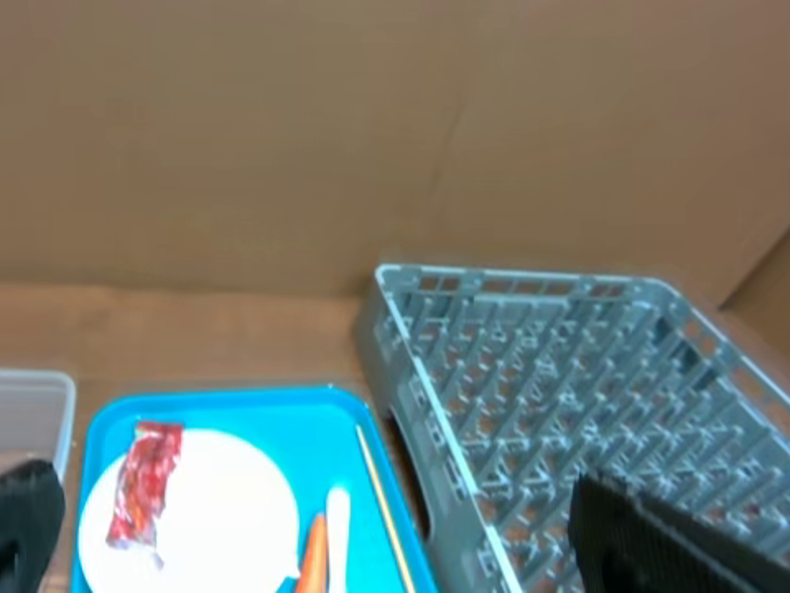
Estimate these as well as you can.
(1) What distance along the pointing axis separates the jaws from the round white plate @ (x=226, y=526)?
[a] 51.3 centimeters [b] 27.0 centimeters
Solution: b
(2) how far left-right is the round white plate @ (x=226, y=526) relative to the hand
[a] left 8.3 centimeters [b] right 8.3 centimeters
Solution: a
